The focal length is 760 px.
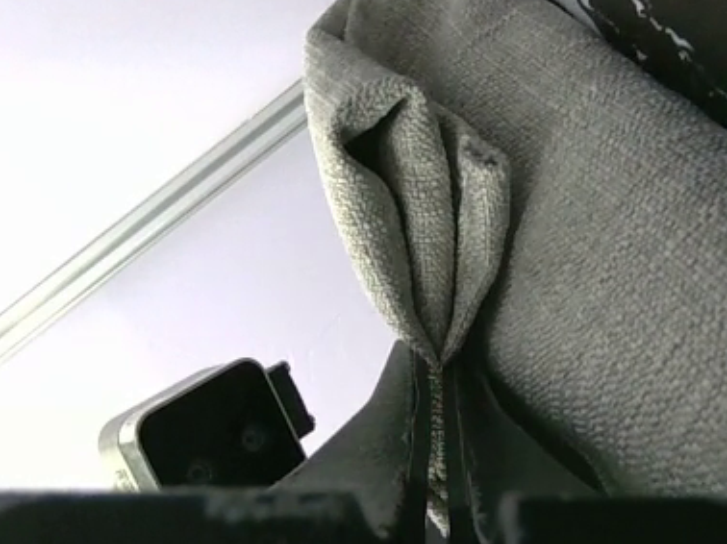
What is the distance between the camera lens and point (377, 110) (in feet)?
0.416

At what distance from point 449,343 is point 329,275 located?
59.8 centimetres

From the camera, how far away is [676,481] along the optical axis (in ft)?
0.286

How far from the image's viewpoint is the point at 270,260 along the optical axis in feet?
2.414

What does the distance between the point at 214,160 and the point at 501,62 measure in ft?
2.037

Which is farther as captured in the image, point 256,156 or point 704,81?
point 256,156

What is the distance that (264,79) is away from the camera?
695 mm

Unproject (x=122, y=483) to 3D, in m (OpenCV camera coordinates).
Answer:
(-0.061, 0.054, 0.198)

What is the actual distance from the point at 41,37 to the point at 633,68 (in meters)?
0.577

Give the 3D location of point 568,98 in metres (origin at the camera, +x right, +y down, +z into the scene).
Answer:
(0.034, -0.028, 0.121)

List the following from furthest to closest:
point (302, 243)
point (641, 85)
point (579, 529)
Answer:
point (302, 243)
point (641, 85)
point (579, 529)

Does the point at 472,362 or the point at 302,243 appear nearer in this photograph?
the point at 472,362

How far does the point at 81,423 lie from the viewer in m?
0.774

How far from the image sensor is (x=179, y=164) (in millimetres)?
731

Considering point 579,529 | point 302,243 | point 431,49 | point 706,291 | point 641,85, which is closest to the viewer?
point 579,529

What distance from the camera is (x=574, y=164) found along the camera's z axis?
11.5 cm

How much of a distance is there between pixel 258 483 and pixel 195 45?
1.663 feet

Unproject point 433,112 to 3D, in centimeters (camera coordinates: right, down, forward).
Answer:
(1.2, -2.7, 12.9)

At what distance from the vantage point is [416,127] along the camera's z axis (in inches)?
4.94

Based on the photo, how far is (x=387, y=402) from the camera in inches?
4.41

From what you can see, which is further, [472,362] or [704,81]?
[472,362]

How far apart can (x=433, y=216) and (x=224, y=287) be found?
2.099 ft

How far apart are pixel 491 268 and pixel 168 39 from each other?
0.565 m
